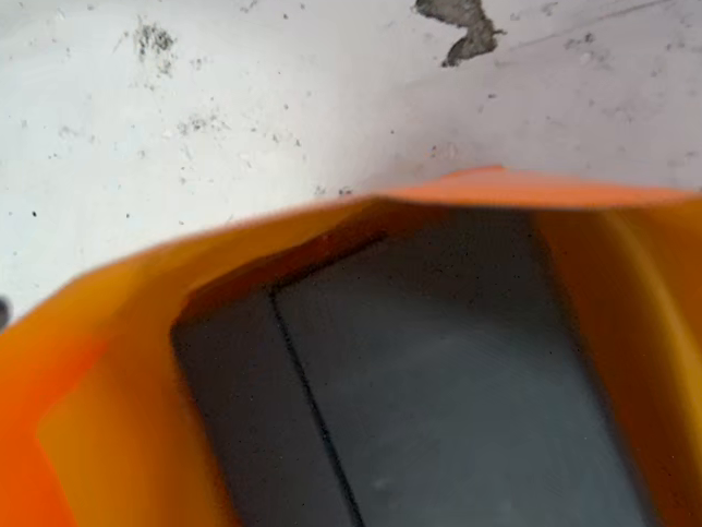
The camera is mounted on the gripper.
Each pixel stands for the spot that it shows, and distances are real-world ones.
### How far apart, point to point, are the spot at pixel (338, 165) and the spot at pixel (434, 19)?
Approximately 6.1 centimeters.

### What depth would a depth sensor at the camera report for the spot at pixel (434, 19)?
Around 26.7 centimeters.

### Say which is more distant from the camera: the spot at pixel (1, 169) or the spot at pixel (451, 32).
It would be the spot at pixel (1, 169).

### How far would I have to move to get from the spot at pixel (451, 32) to the spot at pixel (128, 2) in a straight line?
Approximately 13.2 centimeters.

### Tell me the distance between the camera and the spot at pixel (89, 87).
The spot at pixel (89, 87) sits about 29.6 centimeters away.

### What's the distance from my viewpoint to the spot at pixel (338, 165)?
About 27.9 centimeters from the camera.

### what depth is the spot at pixel (516, 30) at
It's 26.2 centimeters away.

